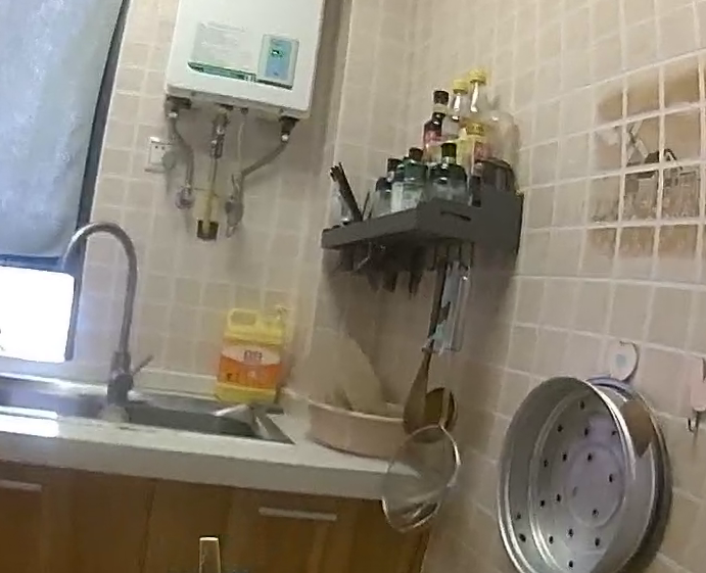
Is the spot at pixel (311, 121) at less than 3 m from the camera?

yes

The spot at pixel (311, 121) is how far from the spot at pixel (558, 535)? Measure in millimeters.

1160

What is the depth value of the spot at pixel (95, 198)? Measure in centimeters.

143.6

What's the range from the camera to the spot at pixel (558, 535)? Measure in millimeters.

777

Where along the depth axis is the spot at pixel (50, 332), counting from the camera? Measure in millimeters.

1427

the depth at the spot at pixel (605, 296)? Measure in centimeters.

80.7

